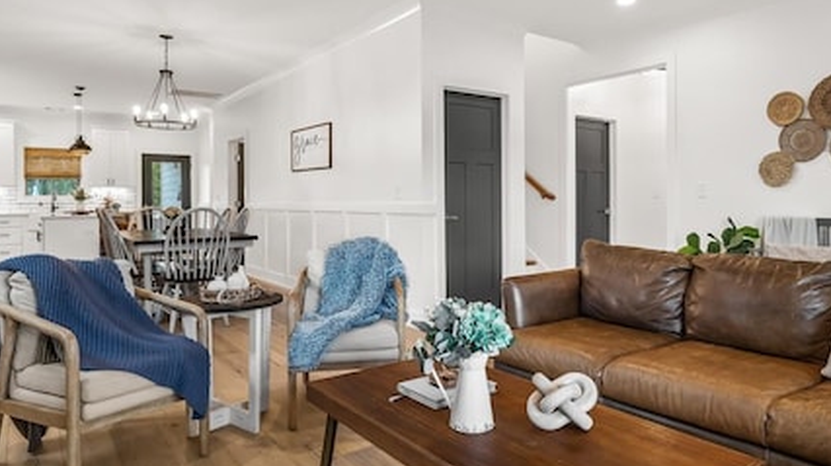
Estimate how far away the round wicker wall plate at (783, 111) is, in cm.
446.9
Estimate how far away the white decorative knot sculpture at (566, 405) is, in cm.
168.3
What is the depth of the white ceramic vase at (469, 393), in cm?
168.9
